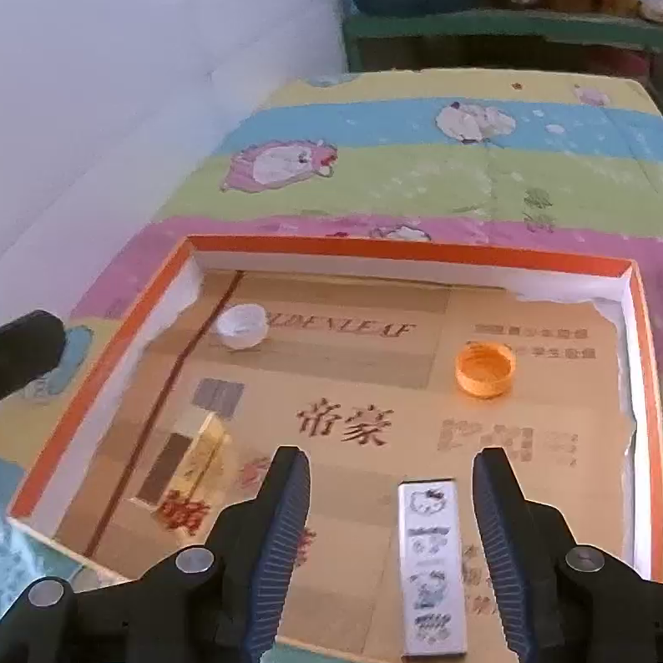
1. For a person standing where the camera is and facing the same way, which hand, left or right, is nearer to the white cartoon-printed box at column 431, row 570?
right
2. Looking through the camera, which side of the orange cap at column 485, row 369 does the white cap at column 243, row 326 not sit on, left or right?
right
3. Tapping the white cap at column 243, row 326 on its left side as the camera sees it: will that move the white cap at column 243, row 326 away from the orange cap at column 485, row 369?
no
